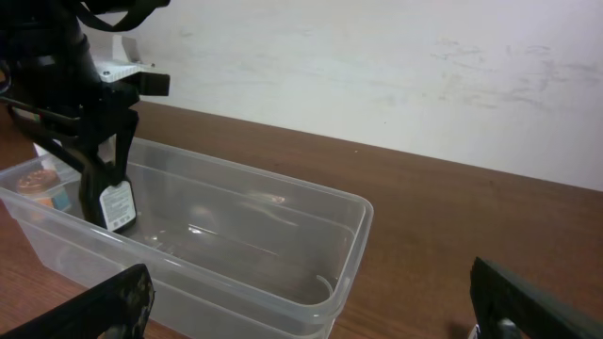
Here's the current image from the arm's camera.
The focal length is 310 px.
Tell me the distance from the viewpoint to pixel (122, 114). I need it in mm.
About 270 mm.

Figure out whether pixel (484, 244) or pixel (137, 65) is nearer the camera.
Pixel (137, 65).

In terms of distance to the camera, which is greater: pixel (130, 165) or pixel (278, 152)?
Pixel (278, 152).

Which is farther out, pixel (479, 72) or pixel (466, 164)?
Pixel (466, 164).

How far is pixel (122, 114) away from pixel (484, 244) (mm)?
About 432 mm.

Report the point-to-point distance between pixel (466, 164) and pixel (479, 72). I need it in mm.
About 171 mm.

